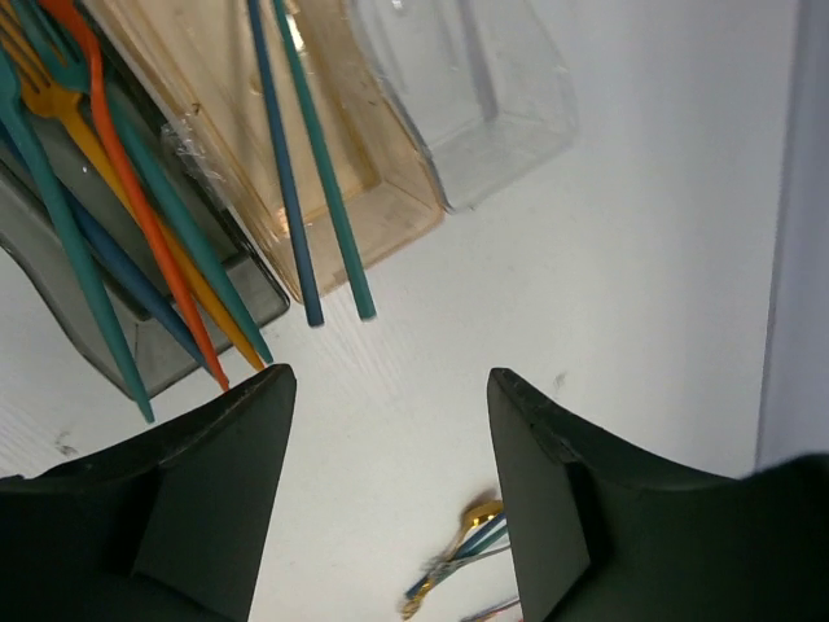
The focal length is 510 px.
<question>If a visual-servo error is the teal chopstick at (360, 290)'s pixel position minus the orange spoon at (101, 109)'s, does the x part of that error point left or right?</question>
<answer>right</answer>
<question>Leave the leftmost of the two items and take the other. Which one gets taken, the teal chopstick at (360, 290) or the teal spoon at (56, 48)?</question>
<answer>the teal chopstick</answer>
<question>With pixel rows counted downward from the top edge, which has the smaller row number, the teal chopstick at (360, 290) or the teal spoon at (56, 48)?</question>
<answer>the teal spoon</answer>
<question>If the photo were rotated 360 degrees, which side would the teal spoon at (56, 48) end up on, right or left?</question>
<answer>left</answer>
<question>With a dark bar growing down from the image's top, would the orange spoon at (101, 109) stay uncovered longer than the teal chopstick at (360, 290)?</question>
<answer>no</answer>
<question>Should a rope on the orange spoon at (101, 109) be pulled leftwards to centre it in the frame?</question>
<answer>no</answer>
